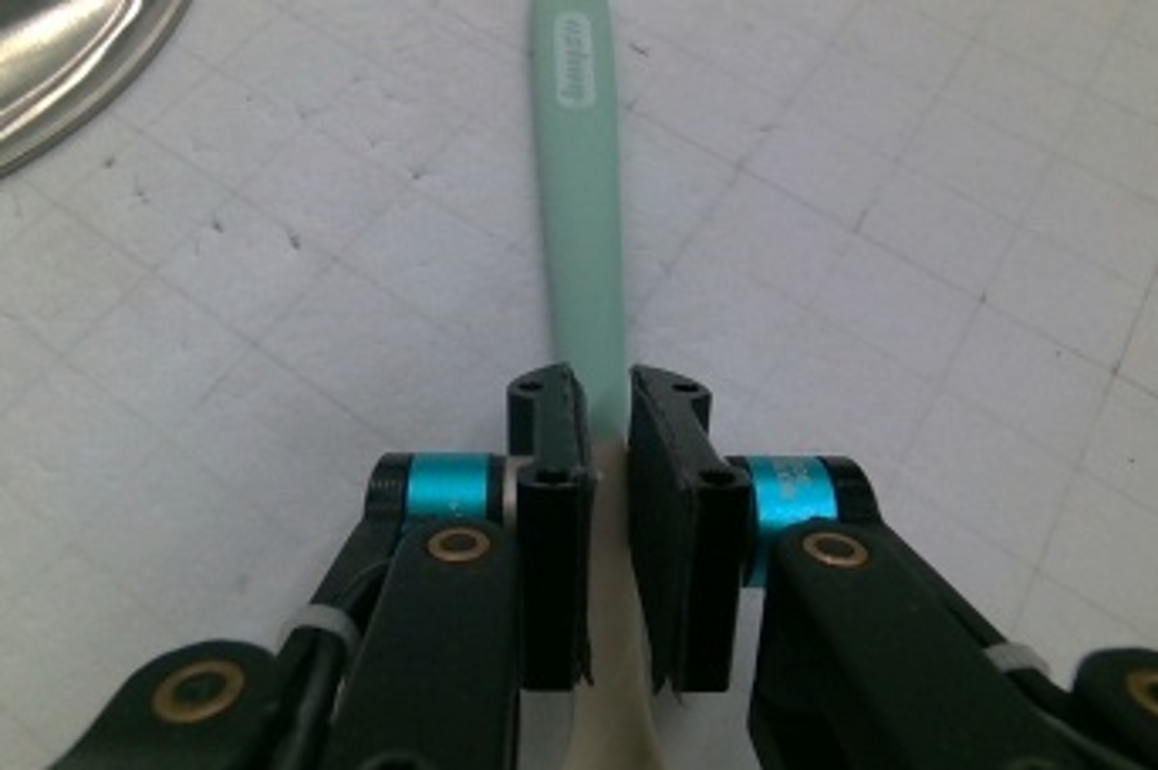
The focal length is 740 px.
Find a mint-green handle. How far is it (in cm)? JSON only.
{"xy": [575, 99], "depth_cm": 13.7}
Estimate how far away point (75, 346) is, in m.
0.119
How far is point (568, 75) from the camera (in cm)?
13.8
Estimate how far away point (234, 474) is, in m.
0.112
